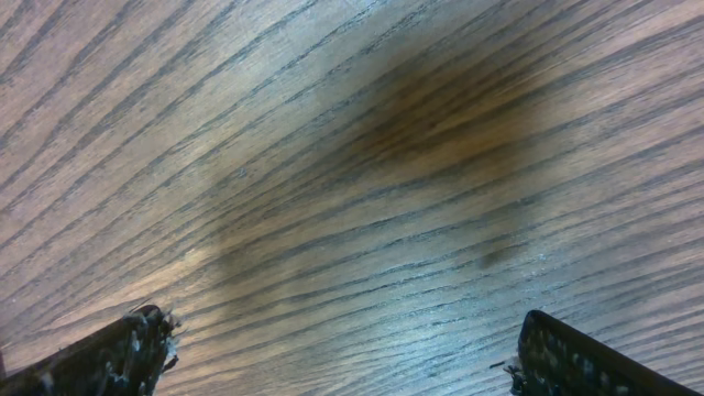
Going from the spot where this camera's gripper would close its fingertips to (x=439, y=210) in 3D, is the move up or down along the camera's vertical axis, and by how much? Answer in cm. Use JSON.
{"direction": "up", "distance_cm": 3.0}

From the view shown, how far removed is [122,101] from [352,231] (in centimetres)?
8.4

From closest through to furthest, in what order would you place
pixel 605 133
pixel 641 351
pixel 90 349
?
pixel 90 349, pixel 605 133, pixel 641 351

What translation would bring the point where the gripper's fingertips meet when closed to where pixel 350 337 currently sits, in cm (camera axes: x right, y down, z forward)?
(0.1, 1.7, 3.6)

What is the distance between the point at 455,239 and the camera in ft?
0.37

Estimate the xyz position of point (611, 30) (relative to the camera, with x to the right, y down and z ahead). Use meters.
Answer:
(0.065, -0.041, 0.087)

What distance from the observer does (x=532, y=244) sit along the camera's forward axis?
10.9cm

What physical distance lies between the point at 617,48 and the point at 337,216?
8.7 cm

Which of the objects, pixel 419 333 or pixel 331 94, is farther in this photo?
pixel 419 333

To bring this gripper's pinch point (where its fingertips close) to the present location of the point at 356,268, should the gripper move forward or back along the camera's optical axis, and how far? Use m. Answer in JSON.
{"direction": "forward", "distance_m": 0.026}

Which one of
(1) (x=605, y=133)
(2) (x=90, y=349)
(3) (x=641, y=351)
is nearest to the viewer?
(2) (x=90, y=349)

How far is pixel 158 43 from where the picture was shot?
104 mm

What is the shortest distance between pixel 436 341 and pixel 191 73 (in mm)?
120

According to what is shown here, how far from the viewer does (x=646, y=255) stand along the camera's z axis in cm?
10.6

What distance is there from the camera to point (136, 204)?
0.408ft

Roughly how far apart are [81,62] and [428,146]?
0.358 ft

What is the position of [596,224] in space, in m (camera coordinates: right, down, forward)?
(0.073, 0.008, 0.104)

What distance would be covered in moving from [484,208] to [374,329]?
58mm

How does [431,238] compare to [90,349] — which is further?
[431,238]

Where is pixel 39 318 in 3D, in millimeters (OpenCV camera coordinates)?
(-132, 52, 151)

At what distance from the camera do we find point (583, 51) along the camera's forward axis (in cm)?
9.0

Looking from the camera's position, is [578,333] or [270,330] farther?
[270,330]

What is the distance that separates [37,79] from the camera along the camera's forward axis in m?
0.11

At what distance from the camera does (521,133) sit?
9.9 centimetres

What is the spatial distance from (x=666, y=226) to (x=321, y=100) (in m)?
0.11

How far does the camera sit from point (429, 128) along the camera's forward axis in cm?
10.2

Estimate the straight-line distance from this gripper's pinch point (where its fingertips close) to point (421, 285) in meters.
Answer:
0.04
